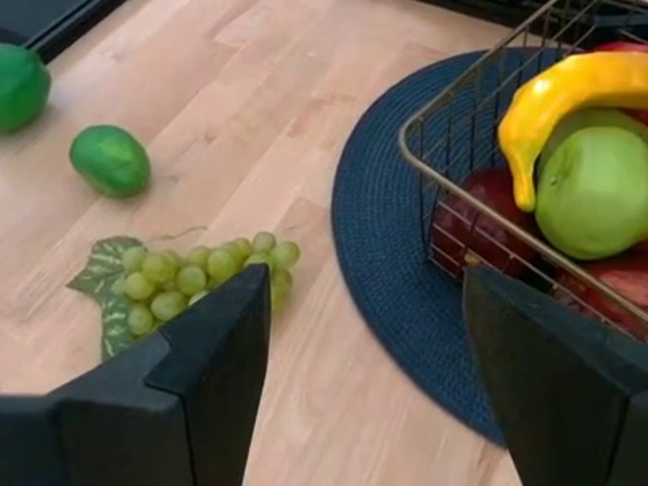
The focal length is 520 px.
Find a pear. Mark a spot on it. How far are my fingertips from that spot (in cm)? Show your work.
Where the fingertips would meet: at (366, 292), depth: about 11.0 cm
Pear: at (611, 201), depth: about 27.3 cm
Forward = object depth - fingertip depth = 27.3 - 11.0 = 16.3 cm
Right of the fingertips: about 14.5 cm
Down from the fingertips: about -1.9 cm
Total distance = sqrt(forward^2 + right^2 + down^2) = sqrt(16.3^2 + 14.5^2 + (-1.9)^2) = 21.9 cm
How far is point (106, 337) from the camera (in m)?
0.31
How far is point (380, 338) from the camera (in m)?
0.34
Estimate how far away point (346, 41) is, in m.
0.52
